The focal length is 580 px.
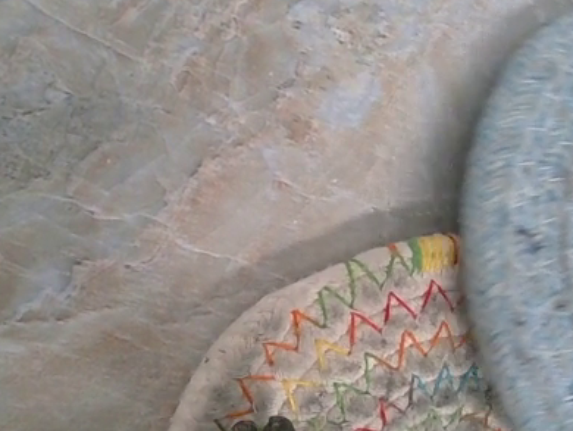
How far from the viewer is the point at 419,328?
106 millimetres

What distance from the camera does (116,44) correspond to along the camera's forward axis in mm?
90

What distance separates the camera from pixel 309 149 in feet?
0.341

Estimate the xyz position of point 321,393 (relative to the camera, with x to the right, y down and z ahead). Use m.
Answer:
(0.006, 0.031, 0.099)

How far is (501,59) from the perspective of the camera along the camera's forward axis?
0.396 ft

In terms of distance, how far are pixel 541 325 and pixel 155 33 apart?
0.298 ft

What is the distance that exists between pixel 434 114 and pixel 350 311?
4.2 centimetres

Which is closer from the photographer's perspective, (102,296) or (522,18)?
(102,296)

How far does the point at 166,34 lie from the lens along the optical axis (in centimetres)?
9.3

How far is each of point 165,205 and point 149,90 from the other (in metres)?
0.018

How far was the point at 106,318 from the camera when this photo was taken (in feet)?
0.296

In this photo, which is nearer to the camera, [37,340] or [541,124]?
[37,340]

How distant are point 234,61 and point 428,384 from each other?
6.7cm

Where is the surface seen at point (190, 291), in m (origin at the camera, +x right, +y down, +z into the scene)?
(-0.016, 0.013, 0.096)

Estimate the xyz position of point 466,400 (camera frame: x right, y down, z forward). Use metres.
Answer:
(0.034, 0.035, 0.109)

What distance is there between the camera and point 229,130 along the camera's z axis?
98 millimetres

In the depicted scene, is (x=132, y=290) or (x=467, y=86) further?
(x=467, y=86)

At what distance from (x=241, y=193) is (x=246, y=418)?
0.125 feet

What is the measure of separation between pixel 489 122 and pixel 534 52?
1.9cm

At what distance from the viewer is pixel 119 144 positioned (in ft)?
0.297

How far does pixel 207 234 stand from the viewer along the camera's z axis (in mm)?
97
